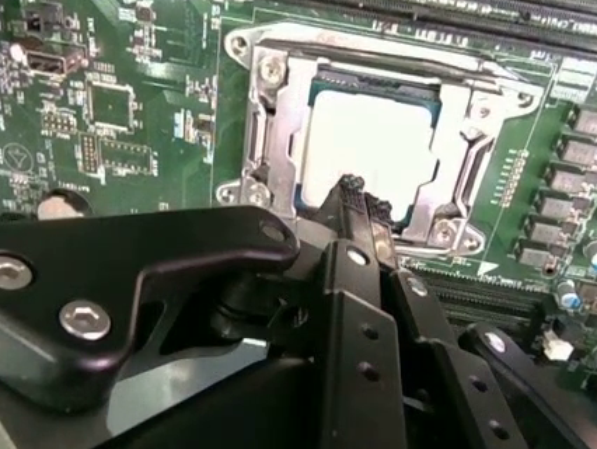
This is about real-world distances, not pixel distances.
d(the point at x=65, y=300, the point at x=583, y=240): 18.6 cm.
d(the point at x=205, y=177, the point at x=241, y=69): 4.4 cm.
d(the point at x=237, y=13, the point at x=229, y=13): 0.3 cm.
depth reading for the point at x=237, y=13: 18.1 cm.
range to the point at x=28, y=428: 6.7 cm.
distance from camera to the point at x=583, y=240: 20.1 cm.
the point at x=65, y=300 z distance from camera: 7.3 cm.
